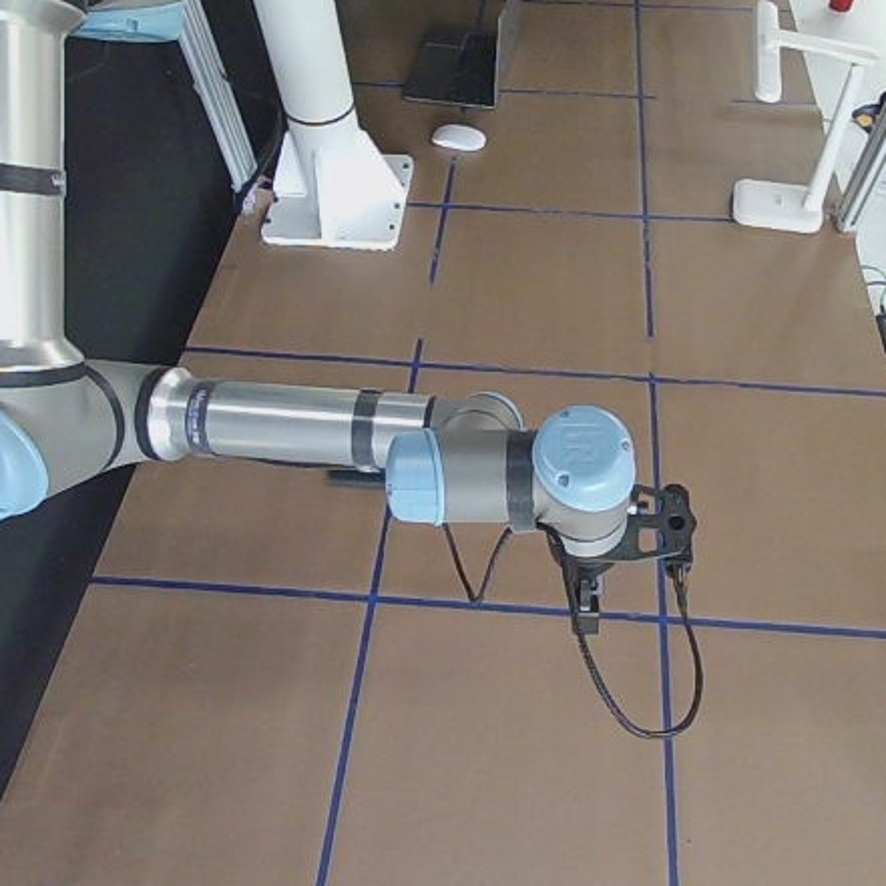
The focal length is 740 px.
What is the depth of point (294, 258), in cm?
140.0
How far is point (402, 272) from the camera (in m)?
1.379
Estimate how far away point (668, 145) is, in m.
1.597
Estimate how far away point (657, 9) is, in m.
1.940
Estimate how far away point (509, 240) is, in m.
1.435
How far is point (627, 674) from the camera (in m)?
0.967
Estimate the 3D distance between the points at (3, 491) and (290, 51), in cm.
85.1
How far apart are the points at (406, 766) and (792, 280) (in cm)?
103.7
